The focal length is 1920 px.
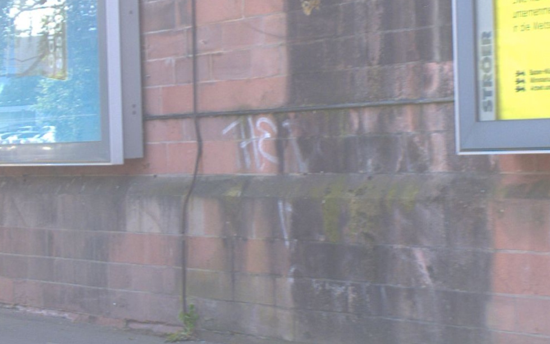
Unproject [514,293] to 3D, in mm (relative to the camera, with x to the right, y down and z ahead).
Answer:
(1326, 668, 10726)

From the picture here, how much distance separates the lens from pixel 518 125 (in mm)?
10387

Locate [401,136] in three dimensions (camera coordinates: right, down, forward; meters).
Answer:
(0.77, -0.22, 11.78)

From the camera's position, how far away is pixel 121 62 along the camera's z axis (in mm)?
14841

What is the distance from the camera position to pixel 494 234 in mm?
10887

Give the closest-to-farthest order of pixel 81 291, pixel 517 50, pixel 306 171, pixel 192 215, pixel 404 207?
pixel 517 50 → pixel 404 207 → pixel 306 171 → pixel 192 215 → pixel 81 291

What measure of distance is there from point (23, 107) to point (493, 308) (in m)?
6.07

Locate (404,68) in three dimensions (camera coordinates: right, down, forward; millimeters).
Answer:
(776, -620, 11633)

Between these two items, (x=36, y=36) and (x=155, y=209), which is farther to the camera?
(x=36, y=36)

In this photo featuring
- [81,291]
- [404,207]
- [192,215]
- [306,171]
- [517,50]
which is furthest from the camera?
[81,291]

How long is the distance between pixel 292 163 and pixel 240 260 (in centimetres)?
85

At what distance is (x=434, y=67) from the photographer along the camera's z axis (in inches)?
429

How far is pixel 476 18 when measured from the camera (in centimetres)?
1065

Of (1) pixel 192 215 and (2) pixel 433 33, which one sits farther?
(1) pixel 192 215

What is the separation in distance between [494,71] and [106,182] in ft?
17.3

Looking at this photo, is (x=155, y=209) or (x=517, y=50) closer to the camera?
(x=517, y=50)

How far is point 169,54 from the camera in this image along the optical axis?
14.1 meters

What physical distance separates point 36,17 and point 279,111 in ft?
11.0

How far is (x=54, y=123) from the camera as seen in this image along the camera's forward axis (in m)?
15.4

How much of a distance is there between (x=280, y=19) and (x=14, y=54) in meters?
3.96

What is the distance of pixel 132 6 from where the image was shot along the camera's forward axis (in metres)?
14.7

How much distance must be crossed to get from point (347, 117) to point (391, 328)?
4.63ft

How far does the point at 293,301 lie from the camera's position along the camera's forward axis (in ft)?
41.6
